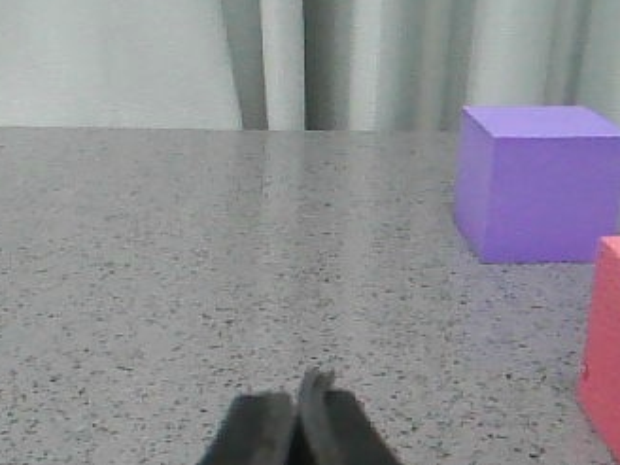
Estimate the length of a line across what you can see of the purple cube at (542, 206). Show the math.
Physical span ≈ 7.4 cm
Endpoints: (542, 108), (542, 261)
Apparent span = 261 - 108 = 153 px
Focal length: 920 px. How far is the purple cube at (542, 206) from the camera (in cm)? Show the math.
Depth = focal length * physical span / apparent span = 920 * 7.4 / 153 = 44.5 cm
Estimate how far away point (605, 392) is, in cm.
28.5
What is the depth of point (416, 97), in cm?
67.9
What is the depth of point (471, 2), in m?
0.65
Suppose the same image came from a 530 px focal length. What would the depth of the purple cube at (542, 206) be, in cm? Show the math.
Depth = focal length * physical span / apparent span = 530 * 7.4 / 153 = 25.6 cm
